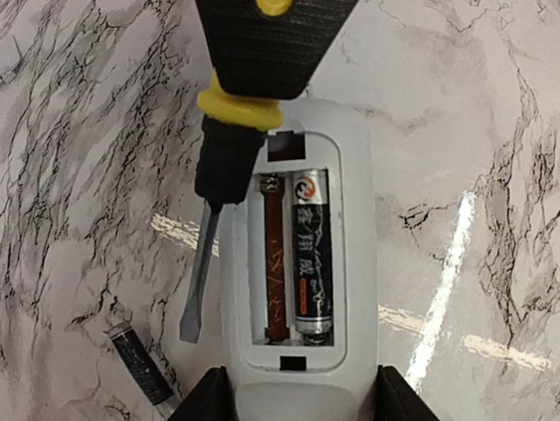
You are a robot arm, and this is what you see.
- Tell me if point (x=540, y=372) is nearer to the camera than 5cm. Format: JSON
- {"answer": false}
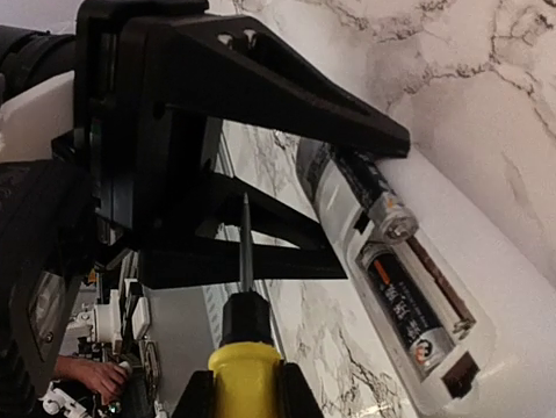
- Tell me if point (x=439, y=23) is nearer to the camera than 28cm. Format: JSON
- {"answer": true}
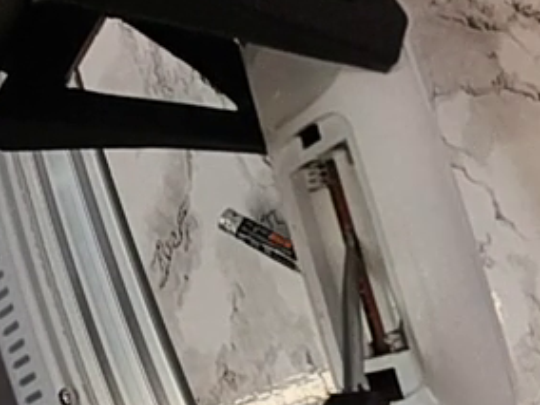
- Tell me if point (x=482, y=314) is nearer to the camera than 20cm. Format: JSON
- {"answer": true}
